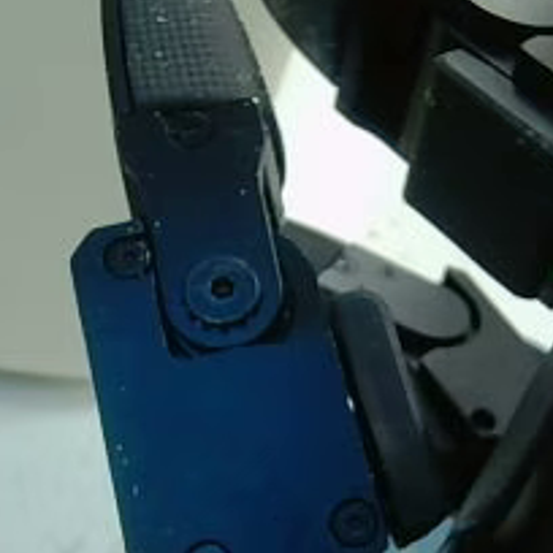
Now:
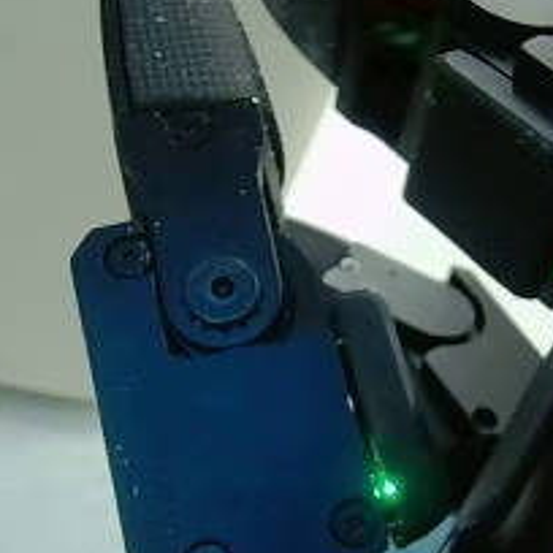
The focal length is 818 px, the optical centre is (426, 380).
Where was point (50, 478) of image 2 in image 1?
[28, 460]
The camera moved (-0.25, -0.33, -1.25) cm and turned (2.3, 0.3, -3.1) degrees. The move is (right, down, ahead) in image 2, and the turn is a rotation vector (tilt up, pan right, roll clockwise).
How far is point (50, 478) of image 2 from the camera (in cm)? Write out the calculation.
Match in image 1: (28, 460)
Lens distortion: small
Without the rotation = (28, 460) rotated by (-2.3, -0.3, 3.1) degrees = (16, 472)
Parallax in x = 16 - 50 = -34 px
Pixels from centre = 16 - 426 = -410 px
Depth = (focal length * move right - pixels from centre * move ahead) / parallax = (818 * (-0.25) - (-410) * (-1.25)) / (-34) = (-204.5 - 512.5) / (-34) = -717 / (-34) = 21.1 cm
